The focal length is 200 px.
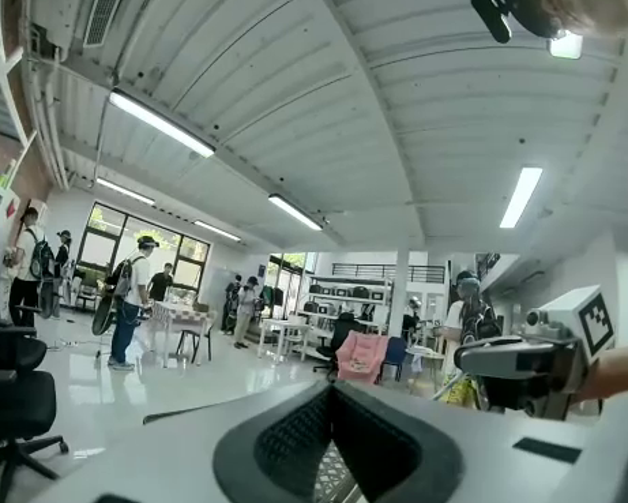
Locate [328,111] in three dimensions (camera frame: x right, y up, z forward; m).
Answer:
(0.123, 1.372, 1.845)

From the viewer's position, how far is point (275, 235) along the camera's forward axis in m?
4.919

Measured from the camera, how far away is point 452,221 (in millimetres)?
3096

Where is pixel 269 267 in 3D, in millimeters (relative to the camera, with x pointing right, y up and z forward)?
(-1098, -386, 4969)

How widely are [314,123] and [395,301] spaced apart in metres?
3.389

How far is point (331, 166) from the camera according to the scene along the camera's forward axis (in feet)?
8.640

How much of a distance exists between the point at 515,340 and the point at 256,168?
322.9 cm

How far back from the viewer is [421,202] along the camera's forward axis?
103.64 inches

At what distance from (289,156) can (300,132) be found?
1.456ft

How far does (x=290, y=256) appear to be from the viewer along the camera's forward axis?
5.039 meters

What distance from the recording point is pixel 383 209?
3.164 metres

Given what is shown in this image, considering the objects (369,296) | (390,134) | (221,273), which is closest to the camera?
(390,134)

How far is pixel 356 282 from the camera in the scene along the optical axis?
413.8cm

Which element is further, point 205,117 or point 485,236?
point 485,236

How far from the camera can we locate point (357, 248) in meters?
4.659

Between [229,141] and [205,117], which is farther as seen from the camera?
[229,141]

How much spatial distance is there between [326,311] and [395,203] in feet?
8.598

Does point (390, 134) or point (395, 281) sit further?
point (395, 281)

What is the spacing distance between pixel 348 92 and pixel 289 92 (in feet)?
1.736

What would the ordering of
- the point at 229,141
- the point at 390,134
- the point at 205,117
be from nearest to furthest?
the point at 390,134 < the point at 205,117 < the point at 229,141

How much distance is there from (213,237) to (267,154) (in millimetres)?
3491

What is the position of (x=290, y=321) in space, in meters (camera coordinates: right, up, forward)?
(-0.497, -1.435, 4.101)

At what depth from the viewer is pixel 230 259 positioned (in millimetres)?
5164
